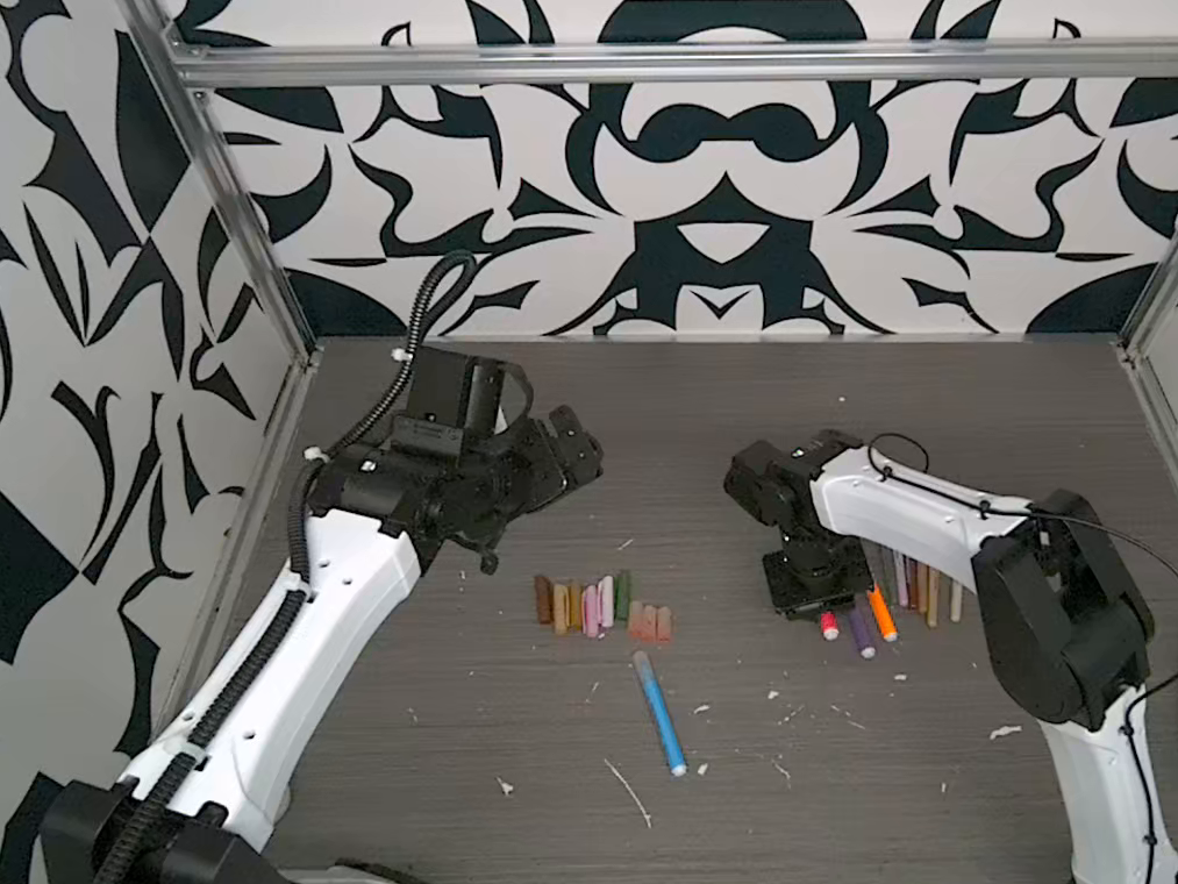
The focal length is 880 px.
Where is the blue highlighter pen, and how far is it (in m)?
(647, 676), 0.906 m
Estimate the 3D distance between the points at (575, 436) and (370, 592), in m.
0.248
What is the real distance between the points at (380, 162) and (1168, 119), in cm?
93.1
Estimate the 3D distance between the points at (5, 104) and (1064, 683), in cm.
93.2
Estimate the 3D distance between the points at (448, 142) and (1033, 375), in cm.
83.9
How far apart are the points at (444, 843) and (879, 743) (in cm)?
43.2
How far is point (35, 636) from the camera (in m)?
0.764
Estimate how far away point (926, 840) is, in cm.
81.9
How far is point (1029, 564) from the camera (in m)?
0.554
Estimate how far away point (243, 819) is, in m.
0.423
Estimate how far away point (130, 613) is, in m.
0.904
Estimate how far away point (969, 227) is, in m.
1.151
